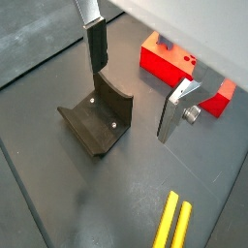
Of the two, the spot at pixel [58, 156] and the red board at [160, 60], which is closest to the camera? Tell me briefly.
The spot at pixel [58, 156].

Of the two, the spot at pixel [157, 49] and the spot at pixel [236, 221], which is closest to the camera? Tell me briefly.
The spot at pixel [236, 221].

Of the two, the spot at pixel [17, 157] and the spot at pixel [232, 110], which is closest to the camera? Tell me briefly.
The spot at pixel [17, 157].

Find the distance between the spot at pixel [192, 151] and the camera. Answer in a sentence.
I'd estimate 0.319 m.

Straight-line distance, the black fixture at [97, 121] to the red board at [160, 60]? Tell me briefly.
Close to 0.197 m.

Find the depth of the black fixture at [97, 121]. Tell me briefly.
0.340 m or so.

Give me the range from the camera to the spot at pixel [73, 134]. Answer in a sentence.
The depth is 0.334 m.

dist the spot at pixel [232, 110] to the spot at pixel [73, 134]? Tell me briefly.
Roughly 0.385 m.

